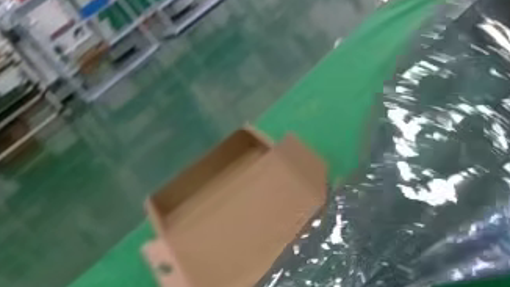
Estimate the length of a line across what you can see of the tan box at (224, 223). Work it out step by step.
Actual span: about 29.5 cm
Edges: (157, 280), (310, 151)
Span in the image = sqrt((310 - 157)^2 + (280 - 151)^2) = 200 px
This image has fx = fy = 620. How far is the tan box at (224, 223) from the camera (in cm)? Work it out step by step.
Depth = focal length * actual span / span in the image = 620 * 29.5 / 200 = 91.5 cm
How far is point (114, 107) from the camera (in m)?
5.907
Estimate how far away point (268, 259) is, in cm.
86.1
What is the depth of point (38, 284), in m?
3.539
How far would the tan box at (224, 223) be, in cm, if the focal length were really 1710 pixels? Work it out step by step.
Depth = focal length * actual span / span in the image = 1710 * 29.5 / 200 = 252.2 cm
